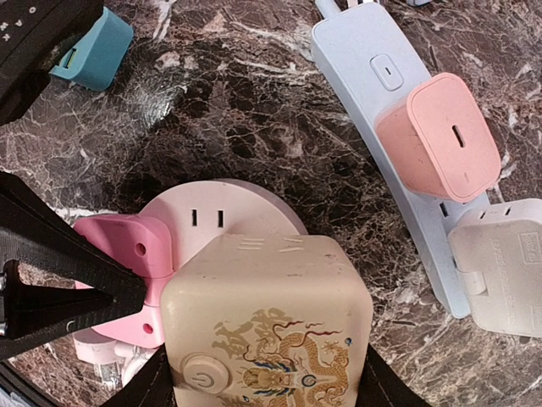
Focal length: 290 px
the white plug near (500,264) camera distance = 3.6 inches.
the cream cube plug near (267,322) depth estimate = 2.6 inches.
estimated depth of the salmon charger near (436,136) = 3.2 inches.
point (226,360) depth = 2.7 inches.
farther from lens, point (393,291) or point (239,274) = Point (393,291).
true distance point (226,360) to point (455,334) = 6.8 inches.
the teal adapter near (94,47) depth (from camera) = 5.1 inches.
